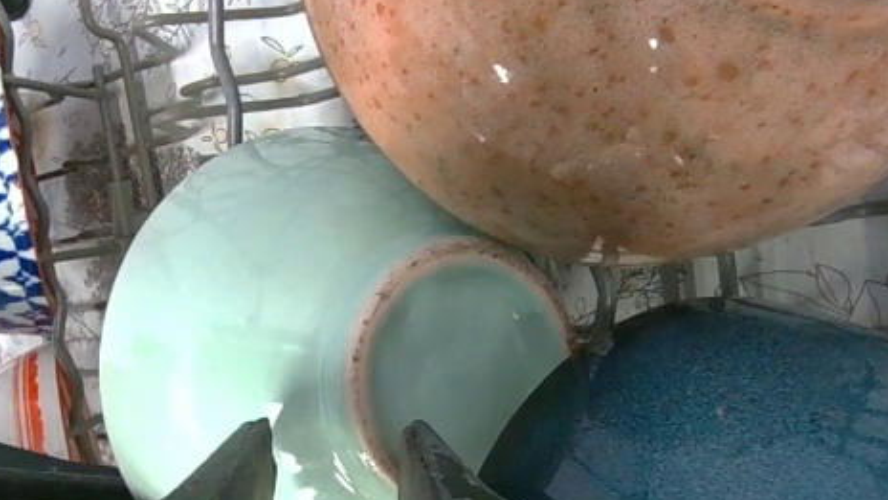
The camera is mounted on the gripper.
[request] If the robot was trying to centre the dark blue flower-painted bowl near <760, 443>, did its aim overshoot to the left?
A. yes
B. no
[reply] A
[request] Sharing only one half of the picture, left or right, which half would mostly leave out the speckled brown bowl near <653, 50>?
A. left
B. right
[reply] A
